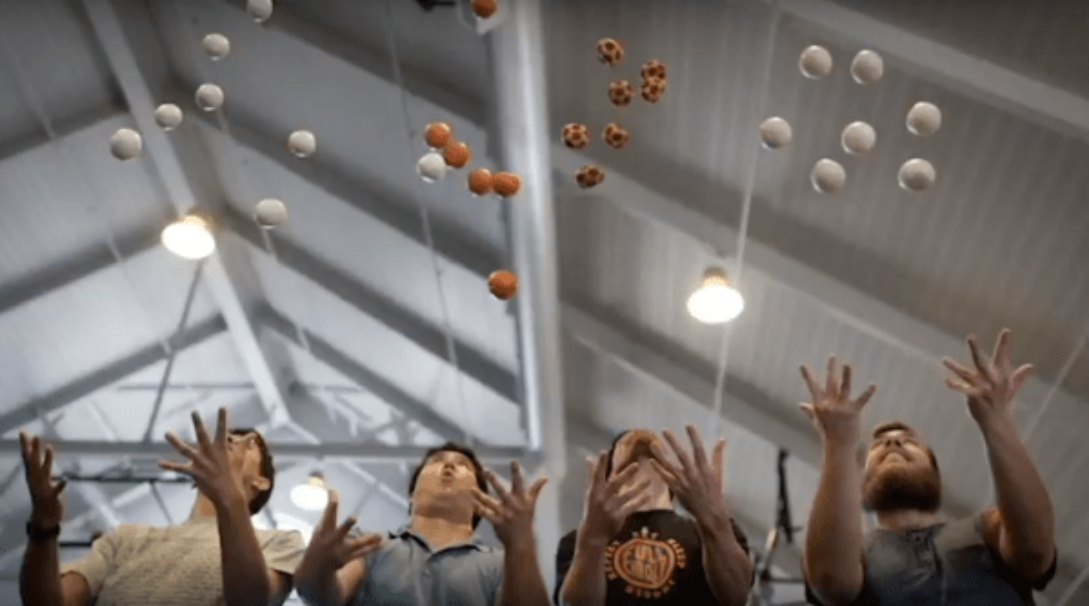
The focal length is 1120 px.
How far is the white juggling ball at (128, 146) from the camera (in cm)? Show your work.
Endpoints: (109, 144), (143, 144)
True span ≈ 15.1 cm
Span in the image = 143 - 109 = 34 px
Distance from the camera = focal length · true span / span in the image = 1120 · 15.1 / 34 = 497.4 cm
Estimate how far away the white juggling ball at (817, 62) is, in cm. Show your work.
Endpoints: (797, 62), (833, 62)
True span ≈ 12.3 cm
Span in the image = 833 - 797 = 36 px
Distance from the camera = focal length · true span / span in the image = 1120 · 12.3 / 36 = 382.7 cm
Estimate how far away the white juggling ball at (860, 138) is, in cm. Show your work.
Endpoints: (840, 138), (876, 138)
True span ≈ 13.0 cm
Span in the image = 876 - 840 = 36 px
Distance from the camera = focal length · true span / span in the image = 1120 · 13.0 / 36 = 404.4 cm
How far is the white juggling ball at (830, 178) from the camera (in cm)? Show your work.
Endpoints: (809, 176), (846, 176)
True span ≈ 13.8 cm
Span in the image = 846 - 809 = 37 px
Distance from the camera = focal length · true span / span in the image = 1120 · 13.8 / 37 = 417.7 cm
